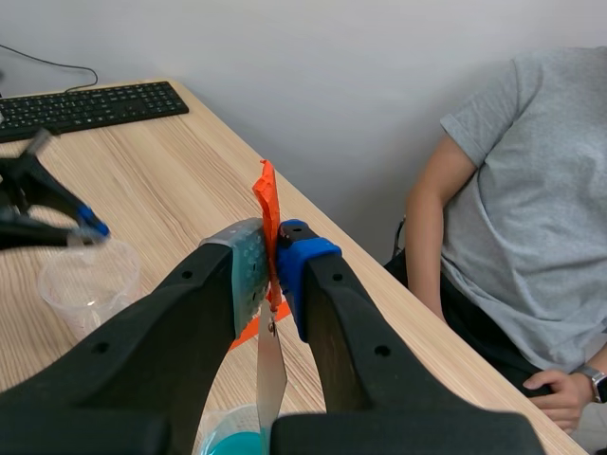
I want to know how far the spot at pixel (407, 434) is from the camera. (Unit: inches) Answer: 1.7 in
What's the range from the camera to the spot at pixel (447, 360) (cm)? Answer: 48.4 cm
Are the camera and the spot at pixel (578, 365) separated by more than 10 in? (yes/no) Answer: yes
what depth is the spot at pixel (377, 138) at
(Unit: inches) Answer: 38.0 in
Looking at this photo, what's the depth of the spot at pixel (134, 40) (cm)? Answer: 81.7 cm
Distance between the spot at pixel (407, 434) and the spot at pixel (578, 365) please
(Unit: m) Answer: 0.875 m
